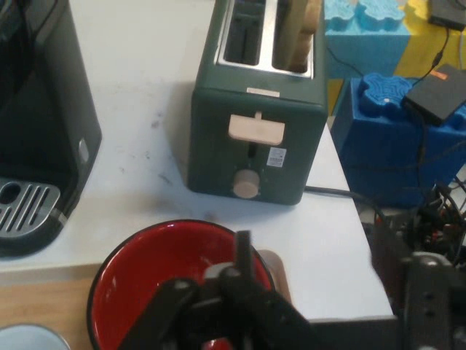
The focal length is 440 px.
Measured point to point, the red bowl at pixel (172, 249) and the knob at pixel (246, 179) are 4.2in apart.
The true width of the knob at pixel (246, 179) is 1.0in.
